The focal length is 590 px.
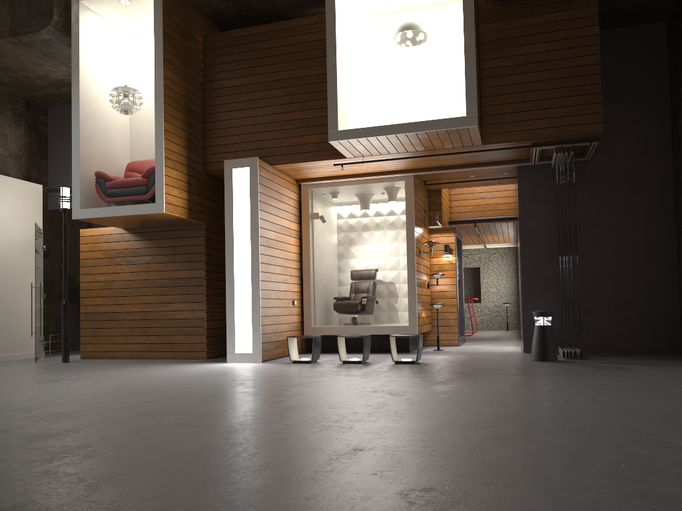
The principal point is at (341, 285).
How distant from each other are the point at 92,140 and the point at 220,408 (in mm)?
6347

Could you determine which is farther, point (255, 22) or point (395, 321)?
point (395, 321)

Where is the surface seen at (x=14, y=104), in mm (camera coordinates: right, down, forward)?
(-6307, -3482, 11389)

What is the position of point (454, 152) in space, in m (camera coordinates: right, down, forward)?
(1.68, -1.97, 8.75)

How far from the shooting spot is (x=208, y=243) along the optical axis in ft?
31.8

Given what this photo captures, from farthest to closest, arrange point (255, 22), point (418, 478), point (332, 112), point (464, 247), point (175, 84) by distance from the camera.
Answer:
point (464, 247) → point (255, 22) → point (175, 84) → point (332, 112) → point (418, 478)

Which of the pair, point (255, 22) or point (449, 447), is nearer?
point (449, 447)

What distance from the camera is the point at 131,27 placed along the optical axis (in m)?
9.96

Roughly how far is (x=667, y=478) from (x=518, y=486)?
667 mm

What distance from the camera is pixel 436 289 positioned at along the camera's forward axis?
1149 cm

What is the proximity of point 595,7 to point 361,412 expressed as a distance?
6.83m

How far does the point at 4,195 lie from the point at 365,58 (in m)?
6.62

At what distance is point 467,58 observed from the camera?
7.57 meters

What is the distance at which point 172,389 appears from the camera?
592cm

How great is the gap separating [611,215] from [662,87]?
2084 mm

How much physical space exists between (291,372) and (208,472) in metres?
4.42

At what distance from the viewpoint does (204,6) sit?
378 inches

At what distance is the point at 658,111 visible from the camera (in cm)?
904

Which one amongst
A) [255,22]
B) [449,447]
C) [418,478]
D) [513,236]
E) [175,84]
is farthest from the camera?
[513,236]

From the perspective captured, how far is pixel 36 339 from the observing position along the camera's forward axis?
9768 millimetres

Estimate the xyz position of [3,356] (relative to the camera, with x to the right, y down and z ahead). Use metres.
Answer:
(-5.75, 1.22, 10.05)

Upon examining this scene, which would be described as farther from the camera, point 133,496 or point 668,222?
point 668,222

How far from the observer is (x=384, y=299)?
11.7m
